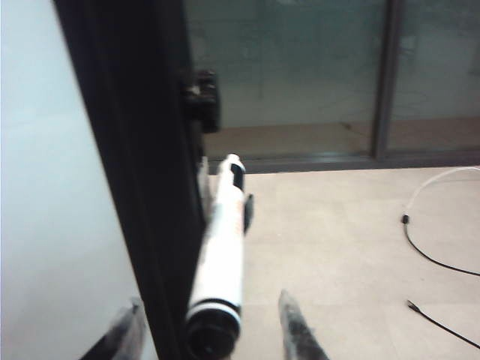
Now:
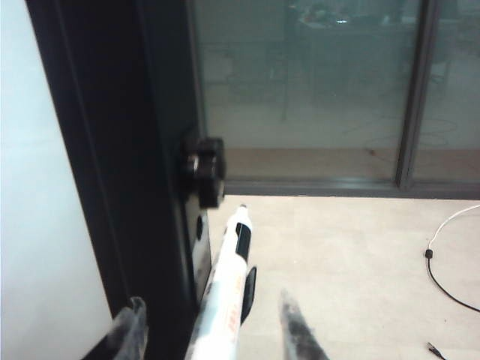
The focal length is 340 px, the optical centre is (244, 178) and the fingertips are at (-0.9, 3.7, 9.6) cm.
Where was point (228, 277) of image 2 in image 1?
[229, 201]
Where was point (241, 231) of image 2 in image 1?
[235, 169]
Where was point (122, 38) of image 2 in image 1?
out of view
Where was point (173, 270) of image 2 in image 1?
[183, 186]
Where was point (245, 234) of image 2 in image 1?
[240, 173]
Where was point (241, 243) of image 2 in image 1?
[237, 179]
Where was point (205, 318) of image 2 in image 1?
[213, 228]
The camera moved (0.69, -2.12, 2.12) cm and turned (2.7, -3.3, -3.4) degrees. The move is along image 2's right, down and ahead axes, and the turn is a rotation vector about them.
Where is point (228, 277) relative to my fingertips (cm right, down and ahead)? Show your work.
Match in image 1: (229, 201)
Lens distortion: small
Without the rotation = (229, 201) rotated by (-2.7, 3.3, 3.4) degrees = (247, 217)
Shift in y = 217 - 277 = -60 px
Pixels from centre = 217 - 178 = 39 px
Depth = (focal length * move down - pixels from centre * move ahead) / shift = (340 * (-2.12) - 39 * 2.12) / (-60) = (-720.8 - 82.68) / (-60) = -803.48 / (-60) = 13.4 cm
Right of the camera = (x - centre x) * depth / focal length = (228 - 244) * 13.4 / 340 = -0.6 cm
Down from the camera = (y - centre y) * depth / focal length = (277 - 178) * 13.4 / 340 = 3.9 cm
From the fingertips = (right, down, depth) - fingertips = (-0.6, 3.9, 13.4) - (-0.9, 3.7, 9.6) = (0.3, 0.2, 3.8) cm
Between the fingers? no
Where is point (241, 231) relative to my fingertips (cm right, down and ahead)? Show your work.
Match in image 1: (235, 169)
Lens distortion: small
Without the rotation = (235, 169) rotated by (-2.7, 3.3, 3.4) degrees = (255, 185)
Shift in y = 185 - 231 = -46 px
Pixels from centre = 185 - 178 = 7 px
Depth = (focal length * move down - pixels from centre * move ahead) / shift = (340 * (-2.12) - 7 * 2.12) / (-46) = (-720.8 - 14.84) / (-46) = -735.64 / (-46) = 16.0 cm
Right of the camera = (x - centre x) * depth / focal length = (241 - 244) * 16.0 / 340 = -0.1 cm
Down from the camera = (y - centre y) * depth / focal length = (231 - 178) * 16.0 / 340 = 2.5 cm
From the fingertips = (right, down, depth) - fingertips = (-0.1, 2.5, 16.0) - (-0.9, 3.7, 9.6) = (0.8, -1.2, 6.4) cm
Between the fingers? no
